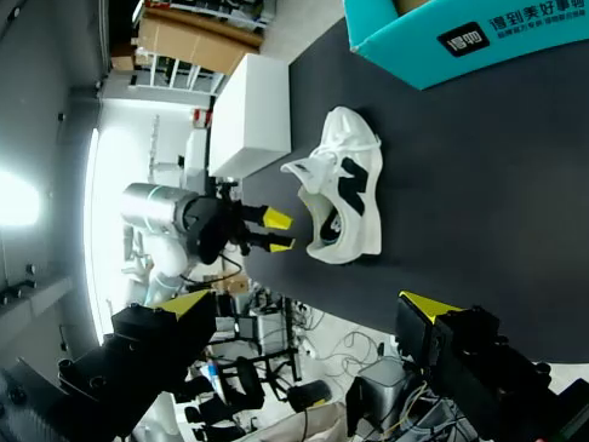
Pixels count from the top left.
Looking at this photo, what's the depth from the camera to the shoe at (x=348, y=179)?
Close to 41.1 centimetres.
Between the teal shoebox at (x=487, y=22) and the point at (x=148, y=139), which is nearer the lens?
It looks like the teal shoebox at (x=487, y=22) is nearer.
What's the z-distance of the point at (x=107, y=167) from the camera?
Depth: 371.8 centimetres.
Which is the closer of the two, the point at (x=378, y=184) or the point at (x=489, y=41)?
the point at (x=489, y=41)
